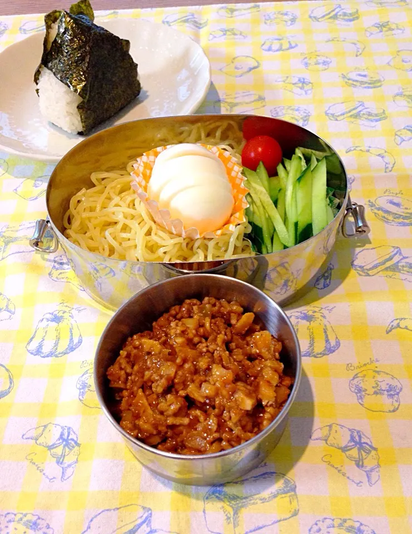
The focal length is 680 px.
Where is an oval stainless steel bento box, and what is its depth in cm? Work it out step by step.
Pixel: (136, 273)
Endpoints: (47, 203), (364, 231)
Apparent size = √((364 − 47)² + (231 − 203)²) = 318 px
Actual size ≈ 17.1 cm
Distance from the camera = focal length × actual size / apparent size = 680 × 17.1 / 318 = 36.6 cm
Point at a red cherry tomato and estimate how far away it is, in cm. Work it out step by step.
Pixel: (262, 153)
Endpoints: (241, 151), (281, 157)
Apparent size = √((281 − 241)² + (157 − 151)²) = 40 px
Actual size ≈ 2.4 cm
Distance from the camera = focal length × actual size / apparent size = 680 × 2.4 / 40 = 40.8 cm
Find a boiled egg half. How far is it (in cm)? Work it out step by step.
Pixel: (192, 187)
Endpoints: (162, 152), (223, 224)
Apparent size = √((223 − 162)² + (224 − 152)²) = 94 px
Actual size ≈ 5.2 cm
Distance from the camera = focal length × actual size / apparent size = 680 × 5.2 / 94 = 37.6 cm
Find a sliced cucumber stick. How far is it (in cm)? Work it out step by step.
Pixel: (319, 197)
Endpoints: (318, 233), (322, 158)
Apparent size = √((322 − 318)² + (233 − 158)²) = 75 px
Actual size ≈ 4.1 cm
Distance from the camera = focal length × actual size / apparent size = 680 × 4.1 / 75 = 37.2 cm
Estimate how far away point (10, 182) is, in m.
0.446
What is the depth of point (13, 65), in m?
0.490
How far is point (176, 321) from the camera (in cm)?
33.3
